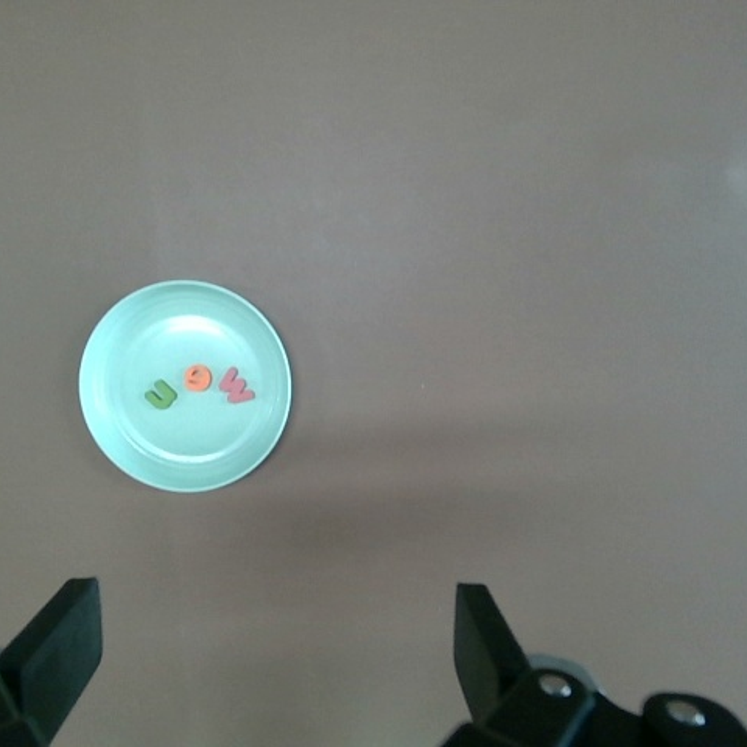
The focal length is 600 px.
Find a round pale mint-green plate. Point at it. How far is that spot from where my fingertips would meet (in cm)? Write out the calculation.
Where the fingertips would meet: at (283, 595), depth ≈ 16.4 cm
Round pale mint-green plate: at (185, 434), depth ≈ 58.6 cm
Forward = object depth - fingertip depth = 58.6 - 16.4 = 42.2 cm
Right of the fingertips ≈ -12.2 cm
Down from the fingertips ≈ -0.2 cm
Distance = sqrt(forward^2 + right^2 + down^2) = sqrt(42.2^2 + (-12.2)^2 + (-0.2)^2) = 43.9 cm
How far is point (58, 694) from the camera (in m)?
0.125
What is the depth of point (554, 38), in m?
0.547
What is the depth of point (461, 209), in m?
0.564
